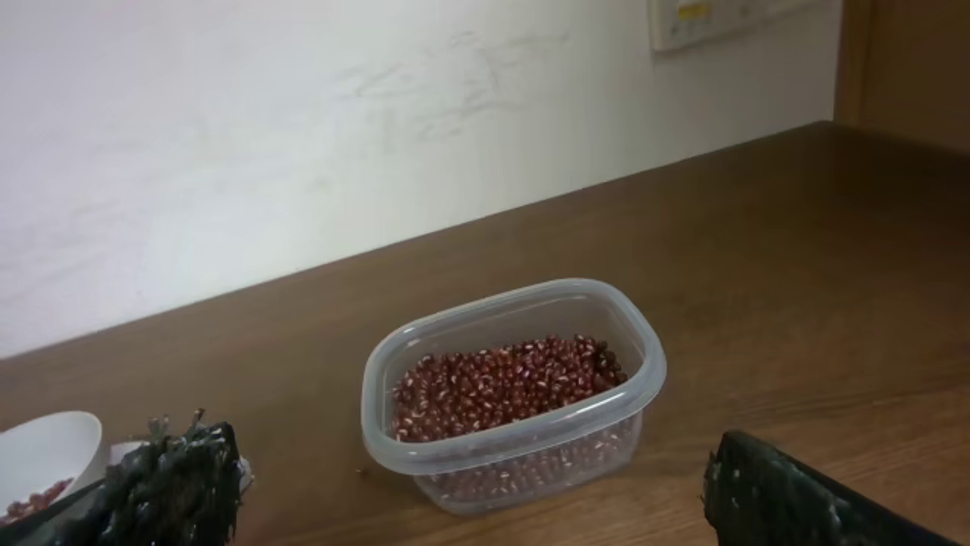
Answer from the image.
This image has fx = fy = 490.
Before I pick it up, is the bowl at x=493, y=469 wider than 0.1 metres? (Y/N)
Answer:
Y
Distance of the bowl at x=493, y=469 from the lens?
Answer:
9.7 inches
